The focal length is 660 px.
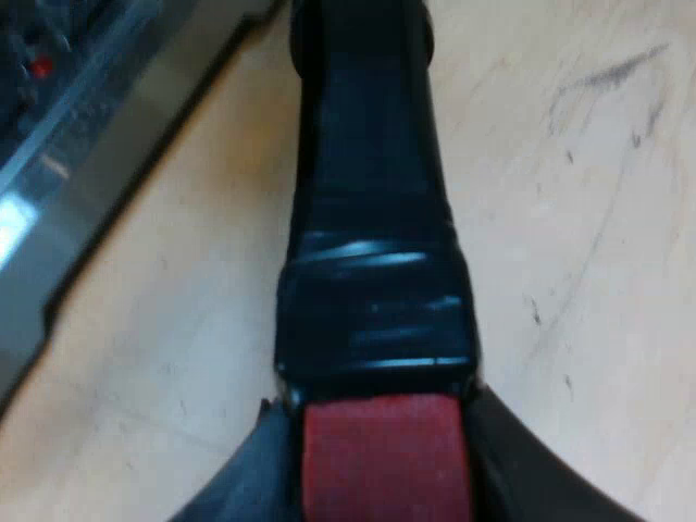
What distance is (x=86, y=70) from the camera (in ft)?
0.790

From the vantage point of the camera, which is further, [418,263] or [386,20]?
[386,20]

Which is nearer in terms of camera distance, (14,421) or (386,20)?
(386,20)

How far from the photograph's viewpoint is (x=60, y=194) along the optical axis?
0.227 m

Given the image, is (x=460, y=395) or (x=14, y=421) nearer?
(x=460, y=395)

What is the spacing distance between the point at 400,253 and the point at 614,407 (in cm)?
19.0

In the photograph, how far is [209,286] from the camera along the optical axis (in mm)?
267

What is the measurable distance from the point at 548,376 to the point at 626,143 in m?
0.117

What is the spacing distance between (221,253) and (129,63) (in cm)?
7.9

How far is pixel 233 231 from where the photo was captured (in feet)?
0.907

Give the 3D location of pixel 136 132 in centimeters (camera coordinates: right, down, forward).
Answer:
(-8.4, -5.6, 25.4)

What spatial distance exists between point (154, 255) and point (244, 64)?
10.4 centimetres

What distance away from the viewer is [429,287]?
0.287ft

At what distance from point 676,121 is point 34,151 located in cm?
26.7

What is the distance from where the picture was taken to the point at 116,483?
0.236m

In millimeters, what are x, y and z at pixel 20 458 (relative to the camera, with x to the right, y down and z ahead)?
(-121, 65, 240)

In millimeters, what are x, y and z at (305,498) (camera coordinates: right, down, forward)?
(-6, 27, 82)

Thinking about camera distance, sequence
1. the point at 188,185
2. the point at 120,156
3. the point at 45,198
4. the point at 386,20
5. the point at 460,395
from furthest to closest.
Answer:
the point at 188,185, the point at 120,156, the point at 45,198, the point at 386,20, the point at 460,395

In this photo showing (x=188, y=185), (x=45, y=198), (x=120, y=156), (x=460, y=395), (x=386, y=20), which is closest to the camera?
(x=460, y=395)

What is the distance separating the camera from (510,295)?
26.7cm

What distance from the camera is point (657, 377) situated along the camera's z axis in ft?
0.833

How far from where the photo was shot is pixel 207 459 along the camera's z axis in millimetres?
240
